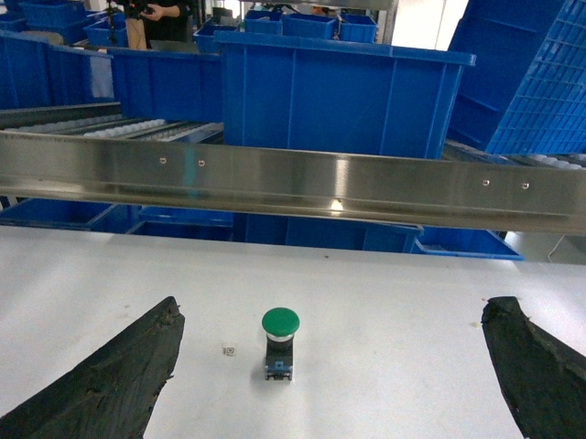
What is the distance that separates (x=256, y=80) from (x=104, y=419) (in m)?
0.49

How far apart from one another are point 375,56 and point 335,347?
376 millimetres

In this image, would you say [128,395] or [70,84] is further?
[70,84]

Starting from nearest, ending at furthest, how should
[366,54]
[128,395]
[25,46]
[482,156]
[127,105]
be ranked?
1. [128,395]
2. [366,54]
3. [482,156]
4. [25,46]
5. [127,105]

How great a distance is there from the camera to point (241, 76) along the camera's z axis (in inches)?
19.73

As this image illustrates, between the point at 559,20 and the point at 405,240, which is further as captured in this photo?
the point at 405,240

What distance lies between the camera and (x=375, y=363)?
16.71 inches

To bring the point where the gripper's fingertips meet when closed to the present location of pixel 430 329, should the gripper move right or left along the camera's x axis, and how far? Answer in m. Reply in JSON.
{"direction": "right", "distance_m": 0.162}

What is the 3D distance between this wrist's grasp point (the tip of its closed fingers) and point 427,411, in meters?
0.34

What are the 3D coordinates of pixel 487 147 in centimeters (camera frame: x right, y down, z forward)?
(35.7, -15.1, 69.9)

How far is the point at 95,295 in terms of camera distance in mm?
498

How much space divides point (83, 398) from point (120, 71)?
42.43 inches

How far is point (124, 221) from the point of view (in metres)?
1.44

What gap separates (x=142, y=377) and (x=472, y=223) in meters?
0.57

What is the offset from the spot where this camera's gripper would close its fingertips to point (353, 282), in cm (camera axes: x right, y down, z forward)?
(7.3, 6.0, 45.2)

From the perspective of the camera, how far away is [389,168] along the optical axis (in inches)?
20.46

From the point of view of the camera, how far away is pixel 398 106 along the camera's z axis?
20.07 inches

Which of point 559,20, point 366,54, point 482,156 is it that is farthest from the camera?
point 482,156

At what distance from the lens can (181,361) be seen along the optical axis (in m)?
0.41

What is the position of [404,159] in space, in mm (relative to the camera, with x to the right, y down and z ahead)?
(146, -94, 513)

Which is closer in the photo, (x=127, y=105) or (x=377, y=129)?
(x=377, y=129)

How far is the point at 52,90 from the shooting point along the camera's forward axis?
0.94 m

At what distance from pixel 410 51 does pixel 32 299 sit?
591mm

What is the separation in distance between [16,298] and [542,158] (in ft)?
3.09

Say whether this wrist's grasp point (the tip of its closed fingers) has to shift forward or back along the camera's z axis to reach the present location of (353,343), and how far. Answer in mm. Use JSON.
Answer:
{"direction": "forward", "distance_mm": 348}

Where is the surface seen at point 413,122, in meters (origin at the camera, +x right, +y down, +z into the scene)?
(0.160, -0.148, 0.518)

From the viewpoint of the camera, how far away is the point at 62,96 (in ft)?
3.23
